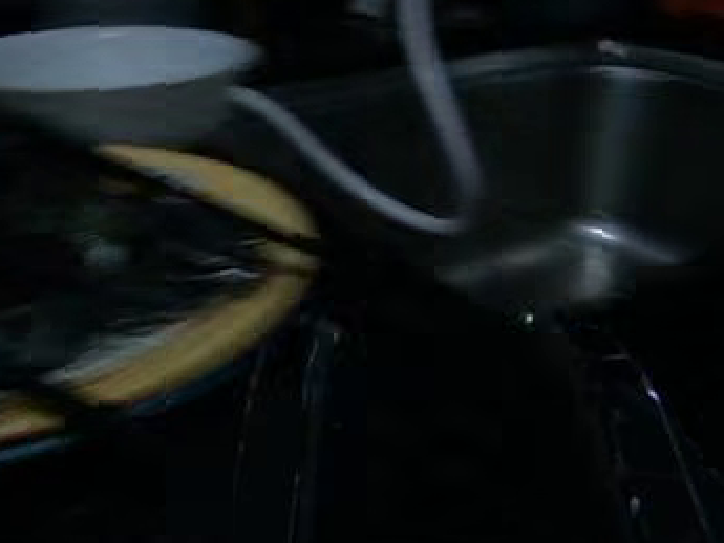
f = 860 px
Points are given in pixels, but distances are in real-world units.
1. So how far is point column 192, row 248 from point column 133, row 330?
43 millimeters
2. From this vantage point, how far off is point column 275, row 225?
272 millimeters
3. Which lies at the greater depth: point column 529, row 277 or point column 133, row 330?
point column 529, row 277
4. how far is it point column 275, row 225 to point column 301, row 219
19 millimeters
5. depth from camera for point column 192, row 248
269 millimeters
6. how far away is point column 529, row 277 from point column 223, row 504
745 millimeters
7. If I'm looking through this camera, how far away is point column 590, row 405?
83 millimeters
8. Does point column 301, row 219 lie beyond 210 millimeters of the camera?
yes
